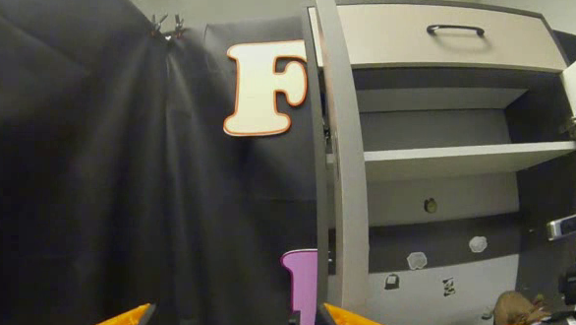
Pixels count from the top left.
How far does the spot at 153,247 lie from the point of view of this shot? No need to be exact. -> Roughly 26 in.
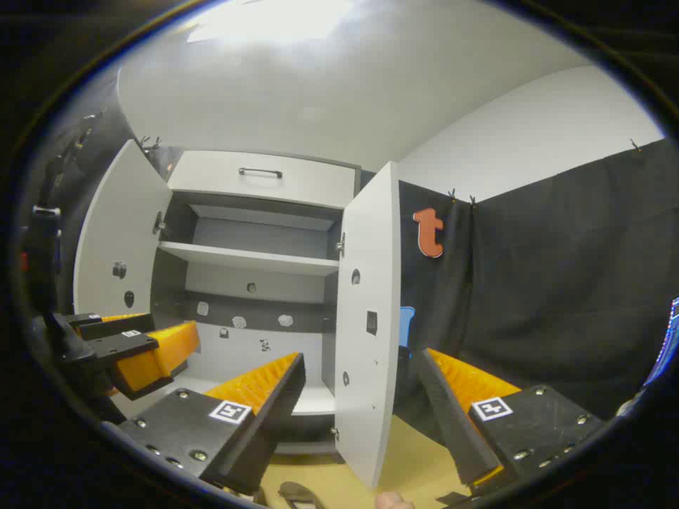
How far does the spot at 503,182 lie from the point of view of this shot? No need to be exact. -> Roughly 45 in.
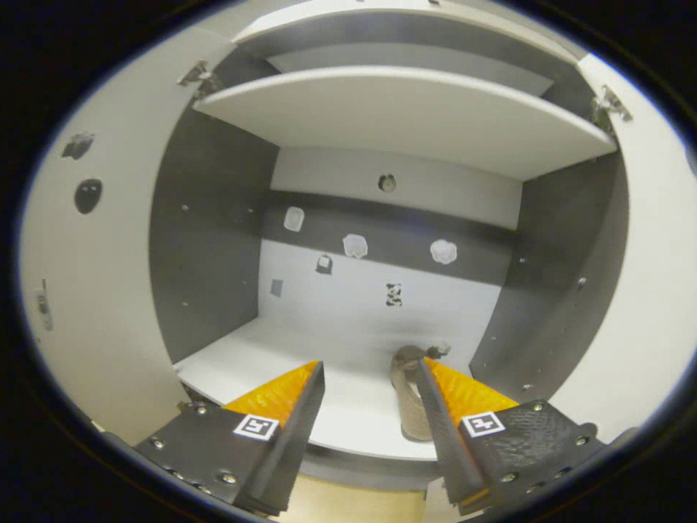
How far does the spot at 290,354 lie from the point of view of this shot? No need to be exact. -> Roughly 16 in.
